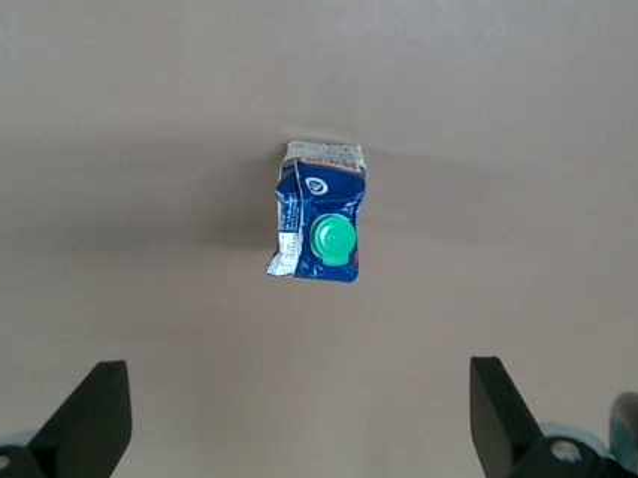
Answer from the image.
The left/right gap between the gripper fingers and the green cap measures one centimetre right.
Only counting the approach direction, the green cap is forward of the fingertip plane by twenty-five centimetres.
